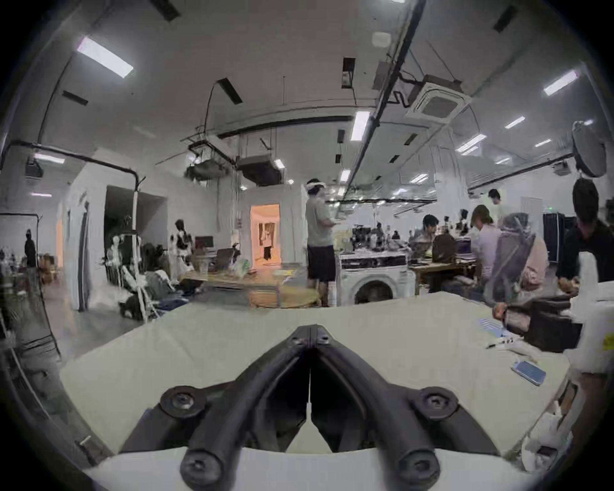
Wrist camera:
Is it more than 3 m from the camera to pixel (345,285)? no
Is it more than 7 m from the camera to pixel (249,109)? no
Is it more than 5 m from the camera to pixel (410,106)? no
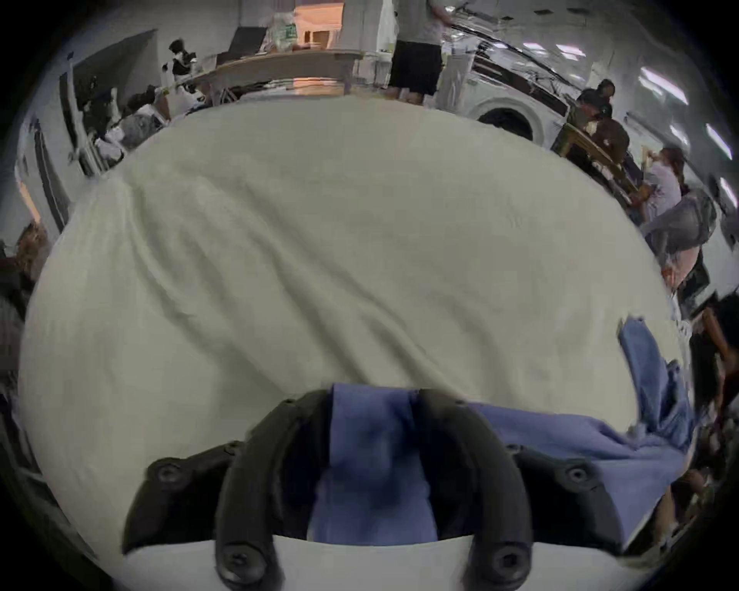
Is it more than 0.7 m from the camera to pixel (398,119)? no
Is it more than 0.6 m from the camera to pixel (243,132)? no
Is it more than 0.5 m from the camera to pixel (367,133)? no
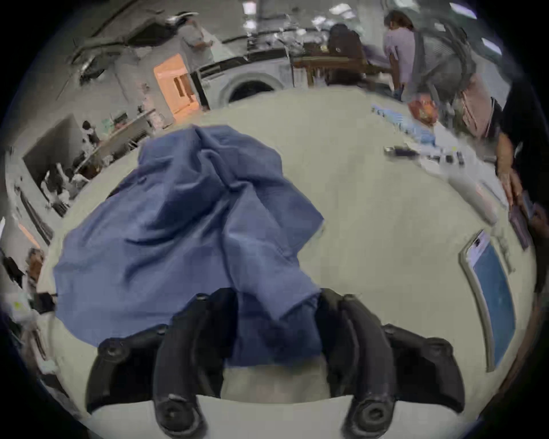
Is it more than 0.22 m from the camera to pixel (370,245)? no
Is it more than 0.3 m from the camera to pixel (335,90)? yes
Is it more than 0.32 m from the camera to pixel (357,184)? no
